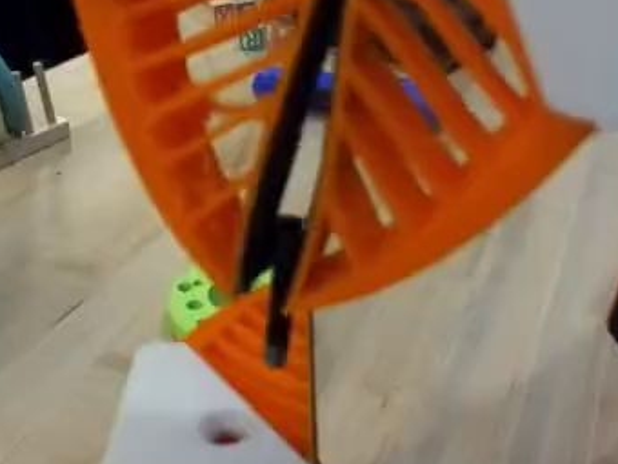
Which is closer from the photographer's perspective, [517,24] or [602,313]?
[517,24]

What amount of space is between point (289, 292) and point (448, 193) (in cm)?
4.0

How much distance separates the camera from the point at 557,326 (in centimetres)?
42.5

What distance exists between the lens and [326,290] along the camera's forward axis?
5.14 inches

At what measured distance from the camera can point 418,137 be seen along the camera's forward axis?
117 mm

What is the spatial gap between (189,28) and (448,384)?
69.9 centimetres

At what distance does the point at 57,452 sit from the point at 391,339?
20.2 centimetres

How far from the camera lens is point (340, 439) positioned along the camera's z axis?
0.35 metres

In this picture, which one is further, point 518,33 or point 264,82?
point 264,82

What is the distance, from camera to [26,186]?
56.2 cm

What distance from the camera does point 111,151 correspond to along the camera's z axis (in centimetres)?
61.8

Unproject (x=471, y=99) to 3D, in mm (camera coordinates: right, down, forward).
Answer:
(179, -145, 734)

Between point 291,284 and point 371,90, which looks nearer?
point 371,90

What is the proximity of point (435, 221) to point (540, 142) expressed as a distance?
0.02m

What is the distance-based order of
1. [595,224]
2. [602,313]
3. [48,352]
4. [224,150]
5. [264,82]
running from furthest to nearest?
[264,82] → [224,150] → [595,224] → [602,313] → [48,352]

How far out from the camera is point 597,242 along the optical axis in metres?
0.51

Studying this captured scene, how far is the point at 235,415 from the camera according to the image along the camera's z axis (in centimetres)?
11.5

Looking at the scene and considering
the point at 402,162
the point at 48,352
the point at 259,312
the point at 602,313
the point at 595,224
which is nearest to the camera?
the point at 402,162

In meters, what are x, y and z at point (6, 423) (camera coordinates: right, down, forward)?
(-0.163, 0.103, 0.352)

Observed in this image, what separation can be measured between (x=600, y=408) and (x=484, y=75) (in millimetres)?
319

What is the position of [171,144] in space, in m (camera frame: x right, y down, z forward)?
(-0.026, -0.017, 0.129)

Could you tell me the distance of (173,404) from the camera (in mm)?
115

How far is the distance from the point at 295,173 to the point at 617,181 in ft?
0.93
